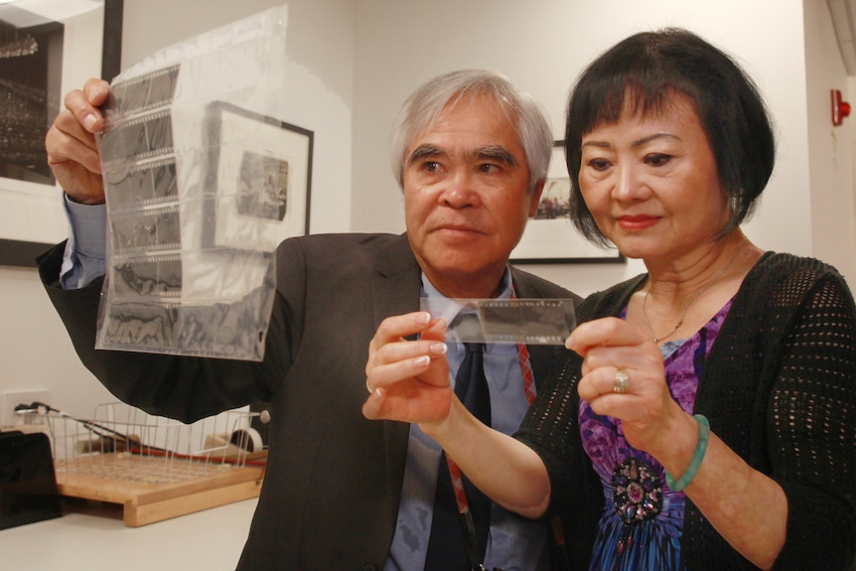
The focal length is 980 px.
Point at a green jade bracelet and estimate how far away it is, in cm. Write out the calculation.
Location: (695, 456)
Endpoints: (676, 491), (706, 417)
Apparent size = √((706 − 676)² + (491 − 417)²) = 80 px
Actual size ≈ 7.0 cm
Depth = focal length × actual size / apparent size = 980 × 7.0 / 80 = 85.8 cm
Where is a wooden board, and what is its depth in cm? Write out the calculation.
Location: (156, 485)
Endpoints: (57, 481), (259, 489)
Apparent size = √((259 − 57)² + (489 − 481)²) = 202 px
Actual size ≈ 31.8 cm
Depth = focal length × actual size / apparent size = 980 × 31.8 / 202 = 154.3 cm
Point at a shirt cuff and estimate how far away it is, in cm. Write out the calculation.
Location: (83, 244)
Endpoints: (77, 288), (88, 205)
Apparent size = √((88 − 77)² + (288 − 205)²) = 84 px
Actual size ≈ 8.3 cm
Depth = focal length × actual size / apparent size = 980 × 8.3 / 84 = 96.8 cm
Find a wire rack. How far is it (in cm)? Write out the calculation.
Location: (155, 459)
Endpoints: (52, 449), (262, 469)
Apparent size = √((262 − 52)² + (469 − 449)²) = 211 px
Actual size ≈ 35.1 cm
Depth = focal length × actual size / apparent size = 980 × 35.1 / 211 = 163.0 cm
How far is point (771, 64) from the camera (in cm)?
192.8
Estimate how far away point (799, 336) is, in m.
0.943
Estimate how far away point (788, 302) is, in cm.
96.1
